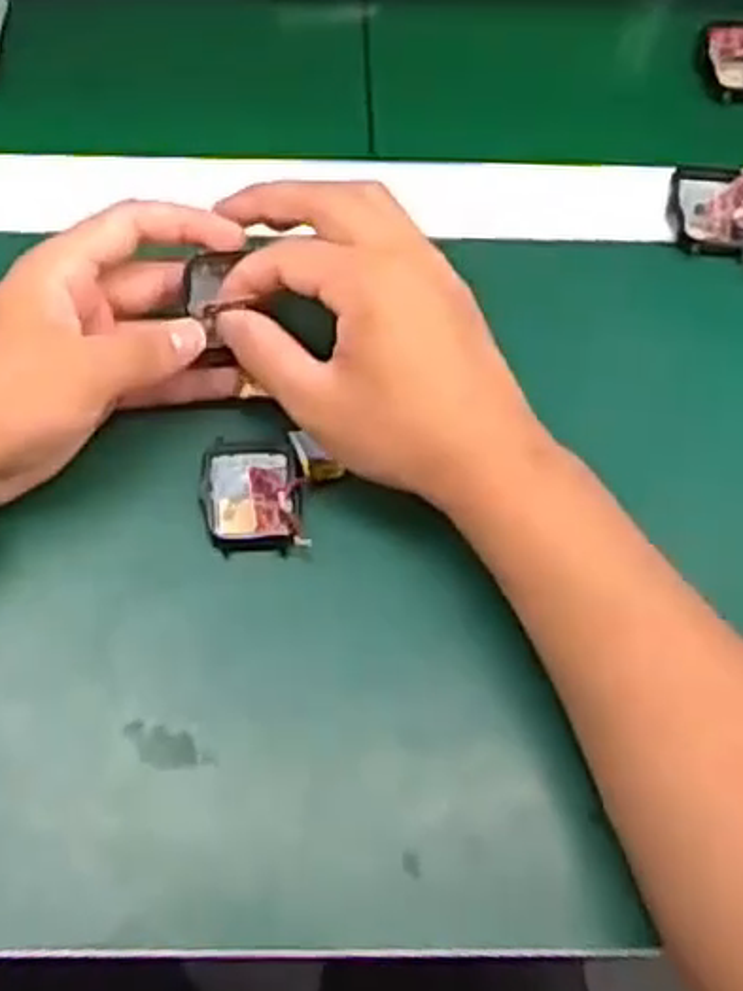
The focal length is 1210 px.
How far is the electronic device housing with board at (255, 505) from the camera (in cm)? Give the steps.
Edge pixels: (254, 442), (254, 550)
True size ≈ 4.3 cm
Size in the image = 550 − 442 = 108 px
Distance from the camera = focal length × true size / size in the image = 1210 × 4.3 / 108 = 48.2 cm
